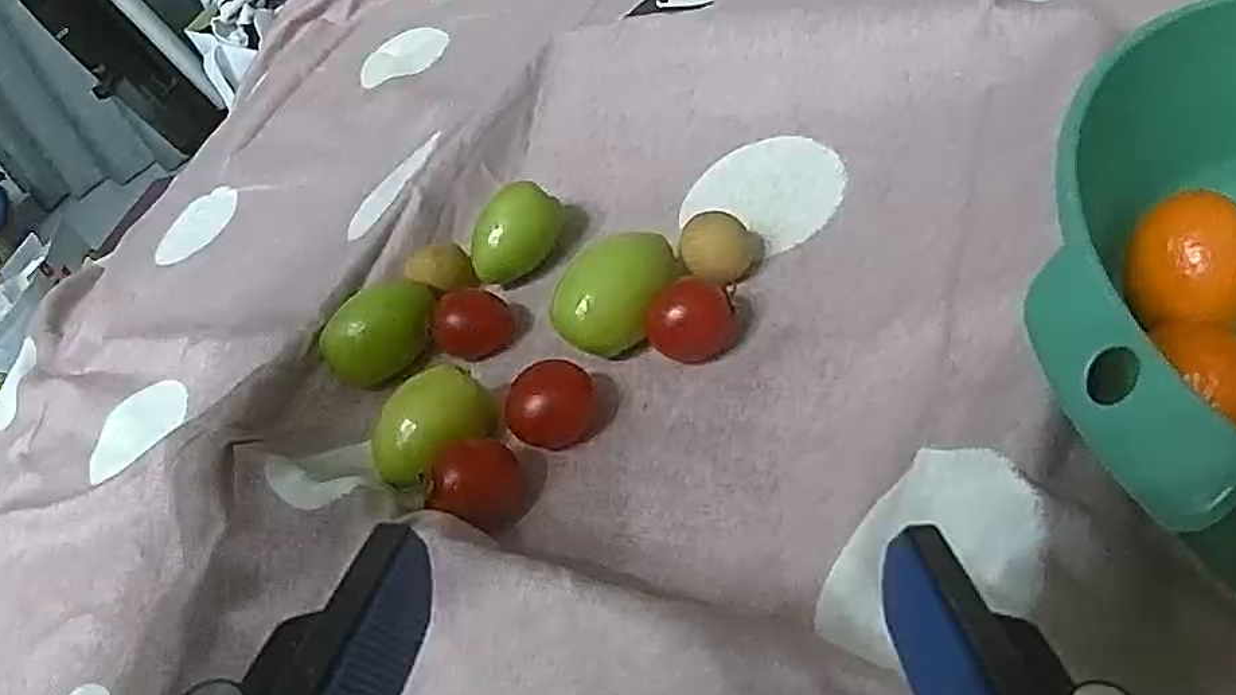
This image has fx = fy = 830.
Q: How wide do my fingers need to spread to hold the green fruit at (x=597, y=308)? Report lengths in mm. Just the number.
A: 31
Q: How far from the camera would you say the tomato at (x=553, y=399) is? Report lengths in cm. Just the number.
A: 26
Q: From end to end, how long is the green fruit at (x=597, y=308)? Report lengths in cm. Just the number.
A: 4
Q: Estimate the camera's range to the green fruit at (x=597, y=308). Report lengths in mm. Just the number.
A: 276
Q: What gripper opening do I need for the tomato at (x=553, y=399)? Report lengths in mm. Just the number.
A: 29
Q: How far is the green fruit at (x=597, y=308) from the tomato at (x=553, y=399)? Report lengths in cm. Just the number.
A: 4
